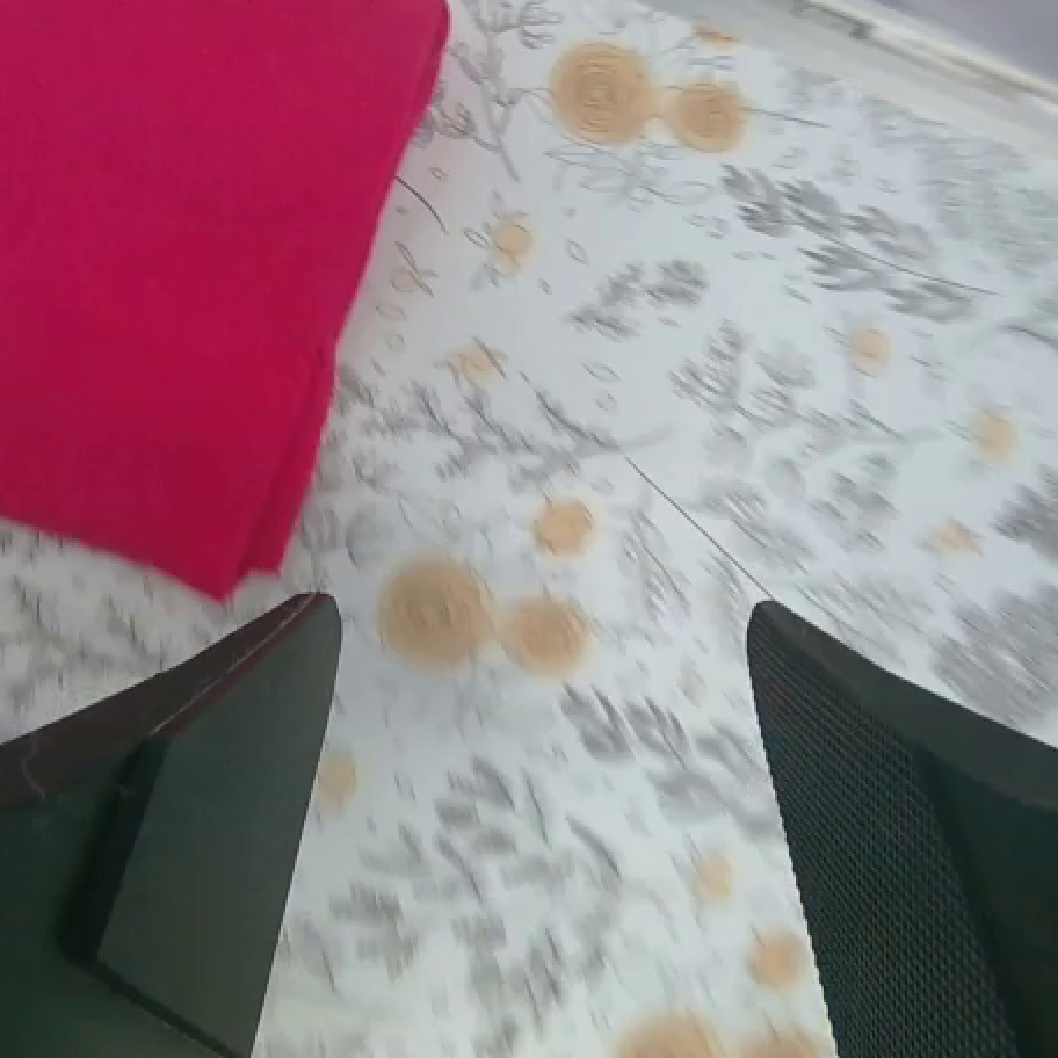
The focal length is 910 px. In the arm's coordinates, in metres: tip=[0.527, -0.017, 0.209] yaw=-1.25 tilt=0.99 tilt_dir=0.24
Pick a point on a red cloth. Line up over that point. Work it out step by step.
Red cloth: pixel (110, 158)
Where the gripper would land: (478, 613)
Error right in the picture ≈ -0.130 m
Error up in the picture ≈ 0.154 m
Picture right, in the arm's axes = (cos(yaw), sin(yaw)) = (cos(-1.25), sin(-1.25)) = (0.315, -0.949)
Picture up, in the arm's axes = (-sin(yaw), cos(yaw)) = (0.949, 0.315)
Move = error right * picture right + error up * picture up = -0.130 * (0.315, -0.949) + 0.154 * (0.949, 0.315) = (0.105, 0.172) m
New position = tip + move = (0.527, -0.017) + (0.105, 0.172) = (0.632, 0.155) m
Distance to move = sqrt(0.105^2 + 0.172^2) = 0.202 m
Lined up before the move (within 0.02 m)? 0.202 >= 0.02, so no
